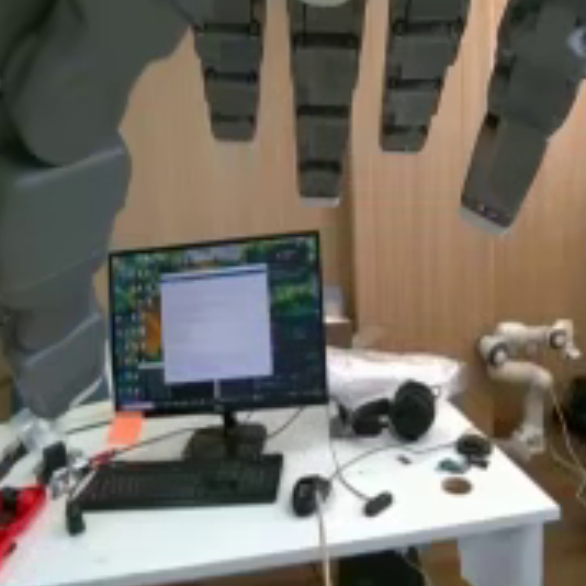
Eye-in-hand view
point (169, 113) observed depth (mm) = 2641
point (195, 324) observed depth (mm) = 1130
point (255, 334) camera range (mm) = 1113
